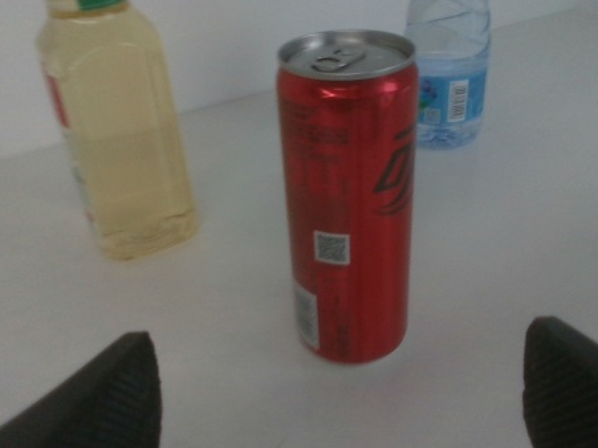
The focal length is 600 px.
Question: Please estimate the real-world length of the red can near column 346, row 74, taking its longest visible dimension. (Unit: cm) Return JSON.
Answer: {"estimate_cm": 15.4}

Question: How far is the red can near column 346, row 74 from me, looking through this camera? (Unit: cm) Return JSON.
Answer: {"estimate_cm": 21.1}

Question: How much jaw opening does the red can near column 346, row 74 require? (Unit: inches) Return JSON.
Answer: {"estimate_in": 2.1}

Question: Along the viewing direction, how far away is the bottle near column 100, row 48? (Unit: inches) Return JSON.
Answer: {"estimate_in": 12.2}

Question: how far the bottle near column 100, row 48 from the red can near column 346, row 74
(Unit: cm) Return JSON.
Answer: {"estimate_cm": 16.2}

